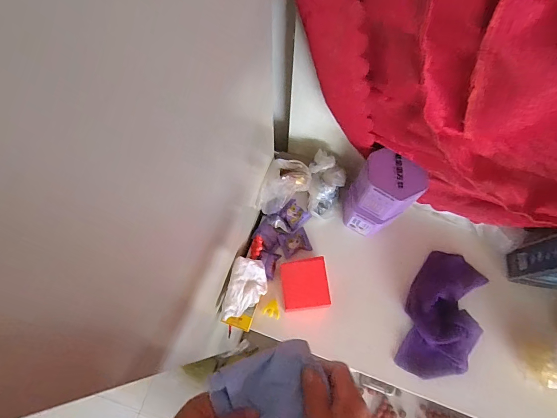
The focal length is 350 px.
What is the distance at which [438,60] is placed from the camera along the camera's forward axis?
0.37 meters

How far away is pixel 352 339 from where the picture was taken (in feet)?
2.27

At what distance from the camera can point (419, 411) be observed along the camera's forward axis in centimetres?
126.8

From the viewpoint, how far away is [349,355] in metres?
0.68

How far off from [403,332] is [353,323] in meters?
0.10

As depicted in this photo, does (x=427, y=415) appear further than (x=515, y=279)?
Yes

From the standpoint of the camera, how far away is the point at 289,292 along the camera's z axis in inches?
25.91

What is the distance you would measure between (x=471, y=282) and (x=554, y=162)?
0.972ft

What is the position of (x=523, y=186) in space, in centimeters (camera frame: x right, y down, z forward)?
(35.1, -3.2, 49.9)

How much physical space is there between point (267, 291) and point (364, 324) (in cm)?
20.4

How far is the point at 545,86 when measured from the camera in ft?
1.06

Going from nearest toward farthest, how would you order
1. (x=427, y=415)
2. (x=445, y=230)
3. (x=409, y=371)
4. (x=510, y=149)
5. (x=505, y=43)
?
(x=505, y=43) < (x=510, y=149) < (x=409, y=371) < (x=445, y=230) < (x=427, y=415)

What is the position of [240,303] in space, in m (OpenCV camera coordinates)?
(-0.069, 0.170, 0.631)

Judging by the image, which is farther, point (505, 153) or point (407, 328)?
point (407, 328)

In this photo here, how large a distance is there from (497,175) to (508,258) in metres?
0.30

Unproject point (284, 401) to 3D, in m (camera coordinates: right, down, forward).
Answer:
(0.006, 0.207, 0.376)

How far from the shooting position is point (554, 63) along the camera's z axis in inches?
11.76

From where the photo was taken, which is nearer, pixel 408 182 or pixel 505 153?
pixel 505 153

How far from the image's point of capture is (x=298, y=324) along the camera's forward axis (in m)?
0.69

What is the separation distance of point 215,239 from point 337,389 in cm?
23.8

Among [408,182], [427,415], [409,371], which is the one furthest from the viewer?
[427,415]

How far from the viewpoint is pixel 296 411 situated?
372 mm

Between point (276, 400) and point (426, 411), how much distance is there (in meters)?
1.17
